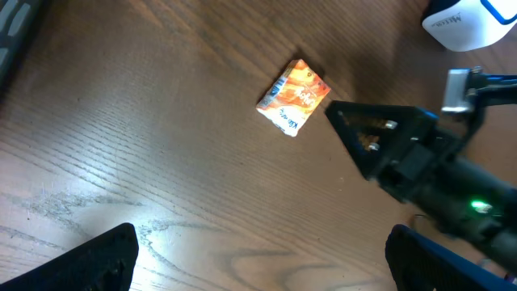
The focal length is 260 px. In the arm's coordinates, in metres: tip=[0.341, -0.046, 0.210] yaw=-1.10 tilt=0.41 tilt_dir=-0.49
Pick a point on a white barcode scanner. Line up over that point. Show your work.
White barcode scanner: at (467, 23)
Going straight down, the gripper lands at: (194, 135)
Error right in the image: about 0.326 m
Error up in the image: about 0.134 m
Image right, in the arm's axes = (cos(yaw), sin(yaw)) = (cos(-1.10), sin(-1.10)) = (0.454, -0.891)
Image up, in the arm's axes = (-sin(yaw), cos(yaw)) = (0.891, 0.454)
Move = error right * image right + error up * image up = 0.326 * (0.454, -0.891) + 0.134 * (0.891, 0.454) = (0.267, -0.230) m
New position = tip + move = (0.341, -0.046) + (0.267, -0.230) = (0.608, -0.276) m
Length of the move = sqrt(0.267^2 + (-0.230)^2) = 0.352 m
Already lined up (within 0.02 m)? 0.352 >= 0.02, so no
